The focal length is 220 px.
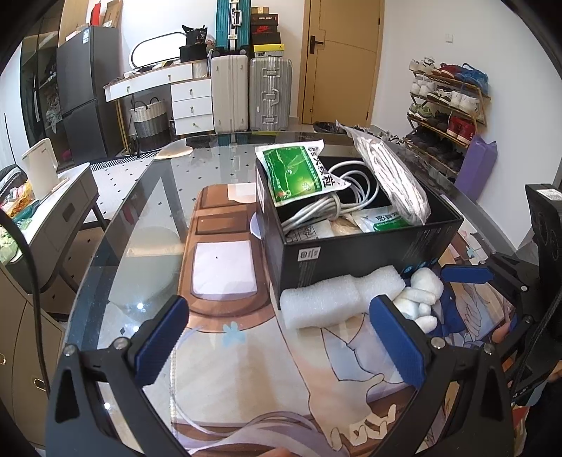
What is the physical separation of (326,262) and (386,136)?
2161 millimetres

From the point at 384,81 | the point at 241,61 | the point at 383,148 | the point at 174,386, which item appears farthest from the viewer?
the point at 384,81

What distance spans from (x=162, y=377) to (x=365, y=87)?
9.093 feet

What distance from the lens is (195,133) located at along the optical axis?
1648mm

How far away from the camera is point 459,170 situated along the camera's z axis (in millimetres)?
1042

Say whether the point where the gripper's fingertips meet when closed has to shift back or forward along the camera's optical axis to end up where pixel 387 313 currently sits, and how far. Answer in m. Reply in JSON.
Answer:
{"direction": "back", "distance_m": 0.043}

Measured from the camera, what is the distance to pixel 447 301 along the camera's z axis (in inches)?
6.51

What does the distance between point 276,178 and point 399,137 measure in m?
2.318

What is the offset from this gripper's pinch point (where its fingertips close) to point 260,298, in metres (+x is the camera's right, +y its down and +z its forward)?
(-0.016, 0.017, 0.038)

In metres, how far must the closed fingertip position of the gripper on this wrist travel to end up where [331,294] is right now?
0.035

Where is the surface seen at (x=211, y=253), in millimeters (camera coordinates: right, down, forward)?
(-66, 19, 201)

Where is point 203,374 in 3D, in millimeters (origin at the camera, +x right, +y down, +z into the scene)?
(-52, 96, 118)

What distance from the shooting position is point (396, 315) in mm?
83

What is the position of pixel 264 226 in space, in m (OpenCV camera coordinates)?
(-0.013, -0.007, 0.183)

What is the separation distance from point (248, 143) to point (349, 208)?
0.334m

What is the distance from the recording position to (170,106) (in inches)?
60.68

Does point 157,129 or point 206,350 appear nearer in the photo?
point 206,350

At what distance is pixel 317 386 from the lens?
0.117 meters

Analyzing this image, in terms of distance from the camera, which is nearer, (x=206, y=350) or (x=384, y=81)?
(x=206, y=350)

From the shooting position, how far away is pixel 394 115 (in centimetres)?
182.3

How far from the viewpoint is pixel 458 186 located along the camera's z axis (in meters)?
1.030

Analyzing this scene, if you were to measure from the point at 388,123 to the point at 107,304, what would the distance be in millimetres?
2626

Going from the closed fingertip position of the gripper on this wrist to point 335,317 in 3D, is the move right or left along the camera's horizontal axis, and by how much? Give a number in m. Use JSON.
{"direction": "right", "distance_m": 0.039}

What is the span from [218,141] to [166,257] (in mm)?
351

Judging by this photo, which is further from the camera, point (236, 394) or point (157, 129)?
point (157, 129)

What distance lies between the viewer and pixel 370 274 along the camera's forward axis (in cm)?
15.1

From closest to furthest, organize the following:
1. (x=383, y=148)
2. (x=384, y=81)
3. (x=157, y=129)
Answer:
(x=383, y=148) < (x=157, y=129) < (x=384, y=81)
